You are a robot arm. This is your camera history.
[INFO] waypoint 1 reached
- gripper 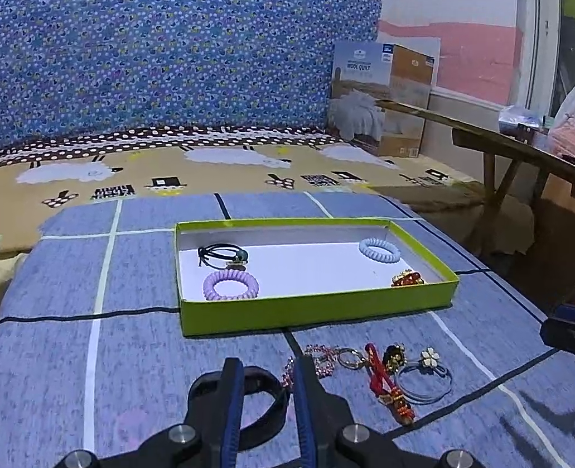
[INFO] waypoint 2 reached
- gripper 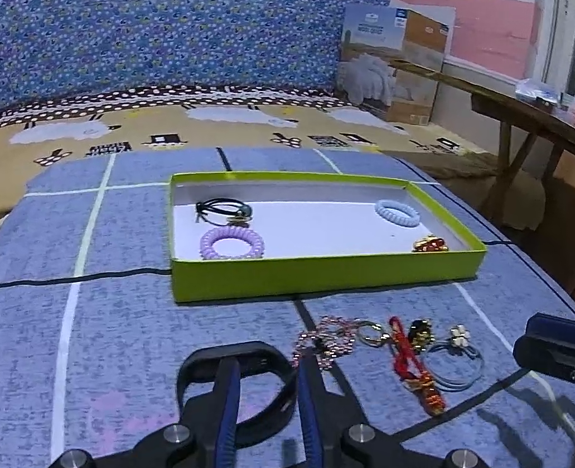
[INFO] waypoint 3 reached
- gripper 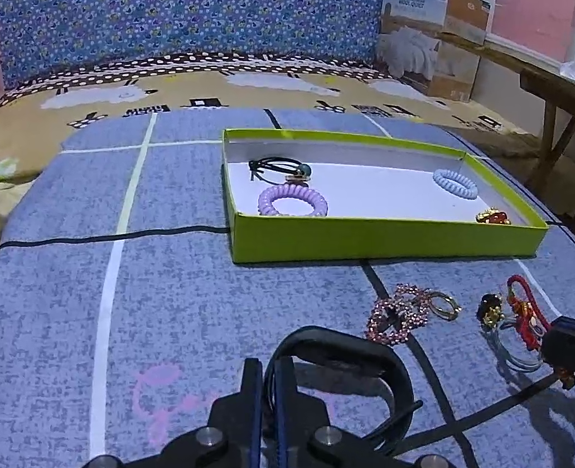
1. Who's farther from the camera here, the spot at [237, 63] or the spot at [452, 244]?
The spot at [237, 63].
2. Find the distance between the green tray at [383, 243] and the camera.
0.215 metres.
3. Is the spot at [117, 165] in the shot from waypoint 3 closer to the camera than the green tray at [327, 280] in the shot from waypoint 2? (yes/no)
No.
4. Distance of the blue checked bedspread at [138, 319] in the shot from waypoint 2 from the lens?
0.198 metres.
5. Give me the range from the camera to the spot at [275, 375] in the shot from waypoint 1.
0.230 metres.
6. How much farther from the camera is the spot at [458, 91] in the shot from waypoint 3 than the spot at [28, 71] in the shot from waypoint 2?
0.317 metres.
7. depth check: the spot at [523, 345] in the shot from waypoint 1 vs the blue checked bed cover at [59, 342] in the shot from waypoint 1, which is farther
The spot at [523, 345] in the shot from waypoint 1.
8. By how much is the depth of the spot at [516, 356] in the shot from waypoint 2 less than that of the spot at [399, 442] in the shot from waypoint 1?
0.038 metres.
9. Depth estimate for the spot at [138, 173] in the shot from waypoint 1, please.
0.878 metres.
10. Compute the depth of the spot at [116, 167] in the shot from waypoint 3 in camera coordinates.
0.296 metres.
